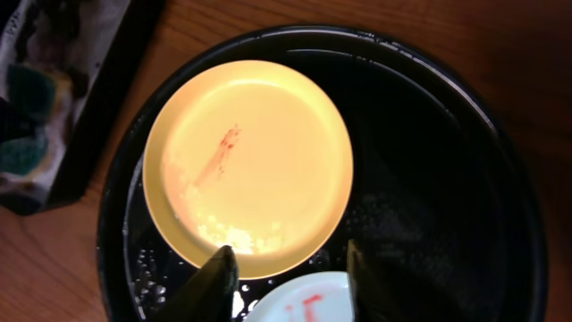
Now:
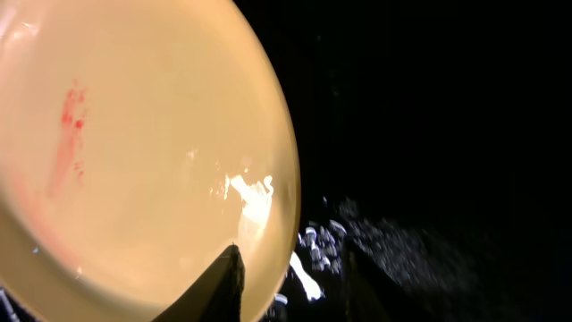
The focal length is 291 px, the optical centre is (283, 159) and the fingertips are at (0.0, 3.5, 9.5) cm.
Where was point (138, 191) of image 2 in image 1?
[257, 188]
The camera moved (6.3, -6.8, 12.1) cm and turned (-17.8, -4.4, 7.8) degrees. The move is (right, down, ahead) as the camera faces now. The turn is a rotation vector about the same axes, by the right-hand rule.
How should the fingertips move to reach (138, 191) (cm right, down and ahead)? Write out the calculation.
Match in image 1: (257, 188)
Lens distortion: small
With the camera's turn undone = (257, 188) rotated by (17.8, 4.4, -7.8) degrees = (277, 99)
Disparity in x = 277 − 138 = 139 px
Pixels from centre = 277 − 283 = -6 px
Depth = (focal length × move right − pixels from centre × move ahead) ÷ disparity = (291 × 6.3 − (-6) × 12.1) ÷ 139 = (1833.3 − (-72.6)) ÷ 139 = 1905.9 ÷ 139 = 13.7 cm
Right of the camera = (x − centre x) × depth ÷ focal length = (138 − 283) × 13.7 ÷ 291 = -6.8 cm
Down from the camera = (y − centre y) × depth ÷ focal length = (191 − 159) × 13.7 ÷ 291 = 1.5 cm
From the fingertips = (right, down, depth) − fingertips = (-6.8, 1.5, 13.7) − (0.0, 3.5, 9.5) = (-6.8, -2.0, 4.2) cm
Between the fingers? no
